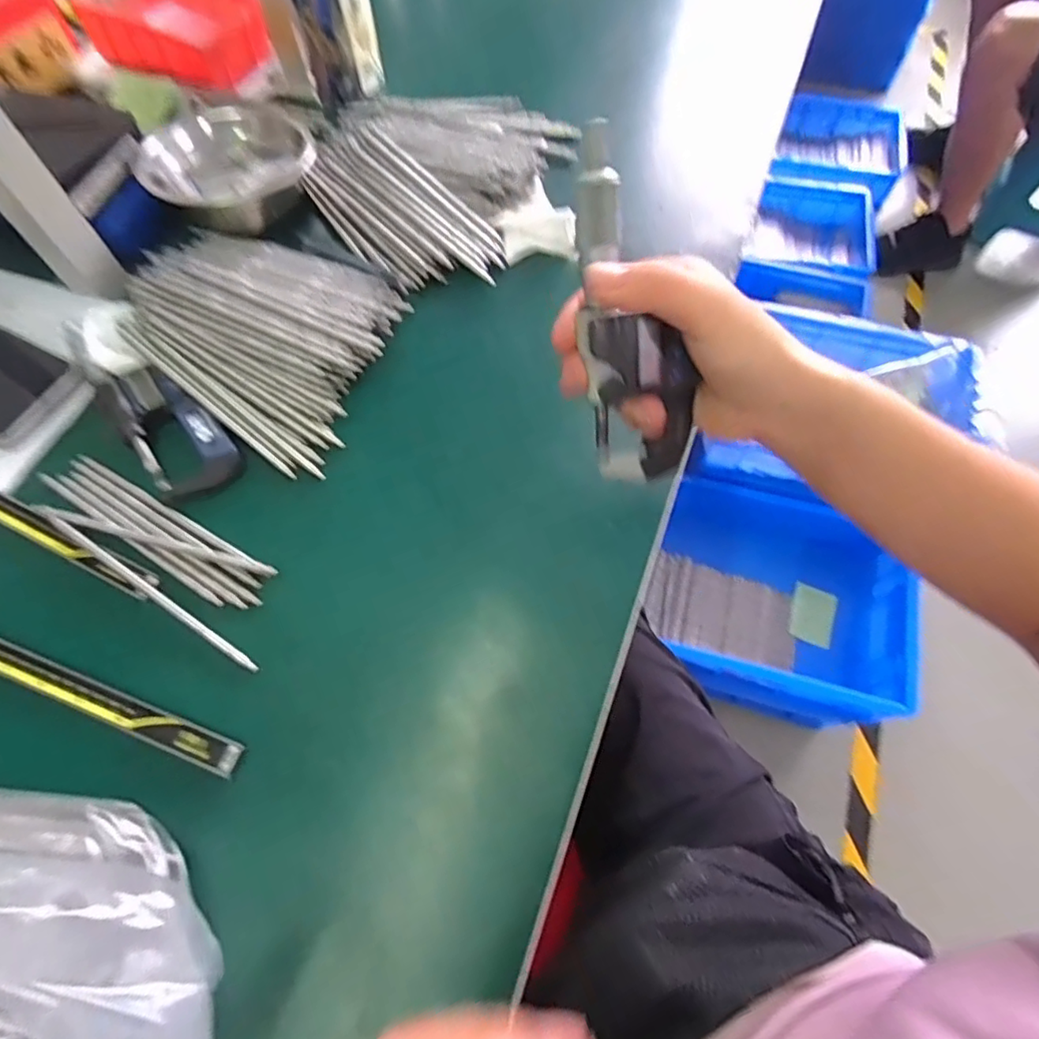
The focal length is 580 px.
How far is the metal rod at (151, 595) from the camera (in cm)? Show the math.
Edge pixels: (39, 509), (256, 671)
Real span ≈ 15.9 cm
Span in the image = √((256 - 39)² + (671 - 509)²) = 271 px
Distance from the camera = focal length · real span / span in the image = 580 · 15.9 / 271 = 34.0 cm
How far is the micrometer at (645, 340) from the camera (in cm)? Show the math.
Edge pixels: (594, 118), (657, 480)
Real span ≈ 16.7 cm
Span in the image = √((657 - 594)² + (480 - 118)²) = 367 px
Distance from the camera = focal length · real span / span in the image = 580 · 16.7 / 367 = 26.4 cm
